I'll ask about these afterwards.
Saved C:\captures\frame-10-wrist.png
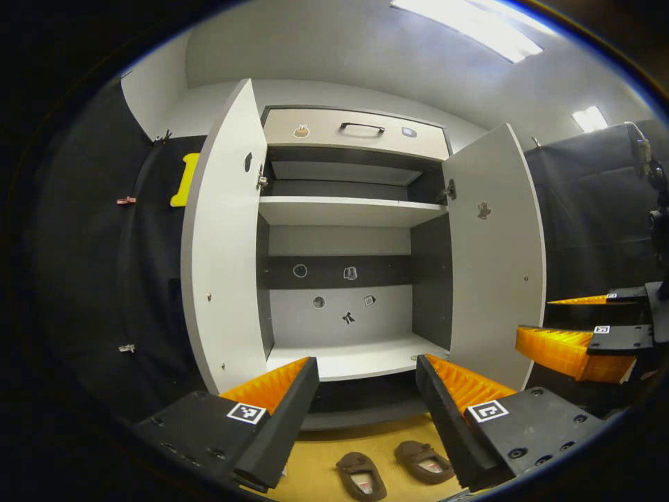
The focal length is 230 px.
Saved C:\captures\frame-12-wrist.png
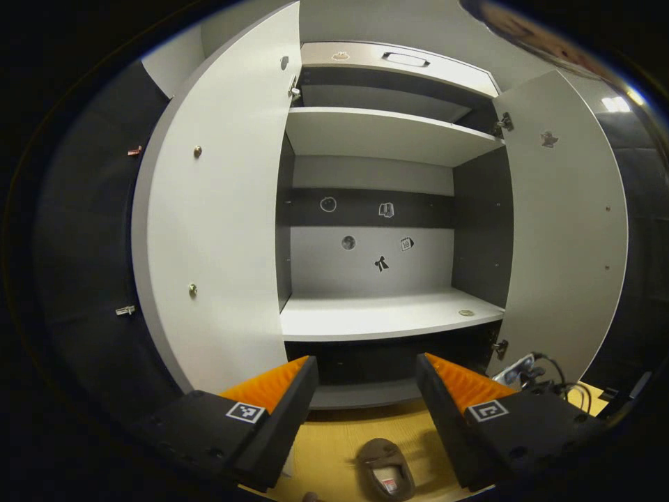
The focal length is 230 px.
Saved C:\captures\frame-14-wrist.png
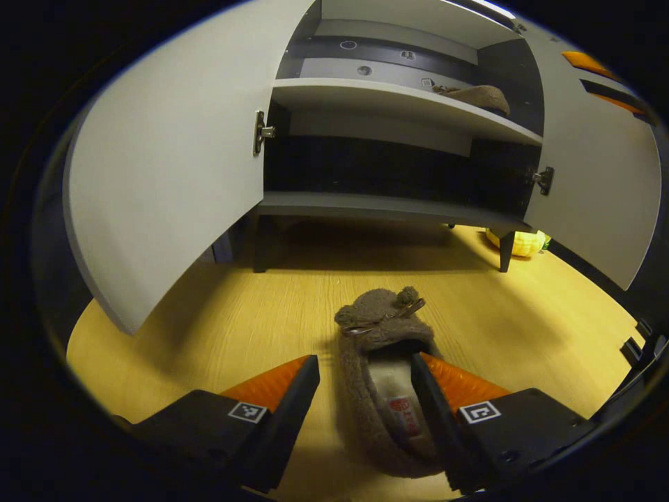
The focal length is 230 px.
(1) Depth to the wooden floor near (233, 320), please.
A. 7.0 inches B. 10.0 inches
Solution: B
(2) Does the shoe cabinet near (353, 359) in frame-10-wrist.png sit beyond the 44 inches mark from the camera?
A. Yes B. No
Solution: B
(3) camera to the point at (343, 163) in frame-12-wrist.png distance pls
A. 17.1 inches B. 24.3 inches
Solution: B
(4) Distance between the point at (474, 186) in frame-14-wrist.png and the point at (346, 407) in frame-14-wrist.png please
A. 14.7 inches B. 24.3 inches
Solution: B
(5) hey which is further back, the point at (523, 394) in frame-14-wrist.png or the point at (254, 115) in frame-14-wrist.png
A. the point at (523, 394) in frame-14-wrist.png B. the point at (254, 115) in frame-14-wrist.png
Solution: B
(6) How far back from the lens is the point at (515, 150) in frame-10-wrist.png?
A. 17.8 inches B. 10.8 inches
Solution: B
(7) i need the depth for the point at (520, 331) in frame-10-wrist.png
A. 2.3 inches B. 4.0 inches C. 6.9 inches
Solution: C
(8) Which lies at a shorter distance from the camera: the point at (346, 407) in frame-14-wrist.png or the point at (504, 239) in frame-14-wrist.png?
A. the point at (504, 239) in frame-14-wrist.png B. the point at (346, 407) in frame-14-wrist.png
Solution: B
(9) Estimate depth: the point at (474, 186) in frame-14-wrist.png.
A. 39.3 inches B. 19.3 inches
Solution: B
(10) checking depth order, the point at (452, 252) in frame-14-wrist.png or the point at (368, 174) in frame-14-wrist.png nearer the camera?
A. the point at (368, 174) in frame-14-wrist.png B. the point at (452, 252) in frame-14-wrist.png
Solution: B
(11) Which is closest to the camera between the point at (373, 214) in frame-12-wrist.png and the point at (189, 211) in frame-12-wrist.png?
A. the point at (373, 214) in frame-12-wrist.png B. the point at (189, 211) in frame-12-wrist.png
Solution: B
